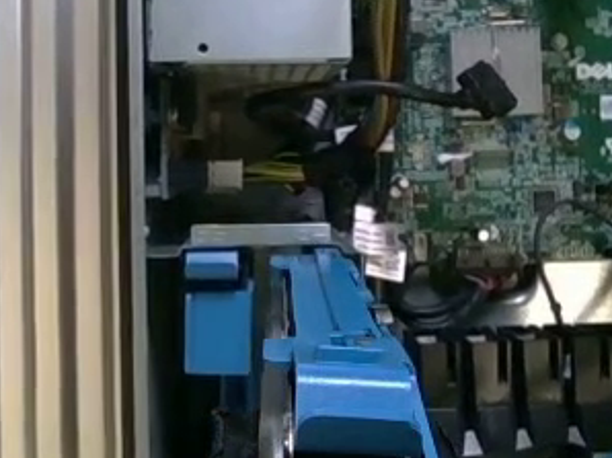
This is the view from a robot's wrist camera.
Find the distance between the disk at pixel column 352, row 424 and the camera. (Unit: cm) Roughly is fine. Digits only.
11
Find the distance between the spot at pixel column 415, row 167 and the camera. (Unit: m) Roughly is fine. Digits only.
0.40
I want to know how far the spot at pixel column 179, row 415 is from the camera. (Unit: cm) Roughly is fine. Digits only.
30
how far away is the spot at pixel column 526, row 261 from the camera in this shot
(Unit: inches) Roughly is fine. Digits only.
16
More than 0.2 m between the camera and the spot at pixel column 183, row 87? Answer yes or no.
Yes.
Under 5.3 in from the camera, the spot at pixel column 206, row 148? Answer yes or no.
No.
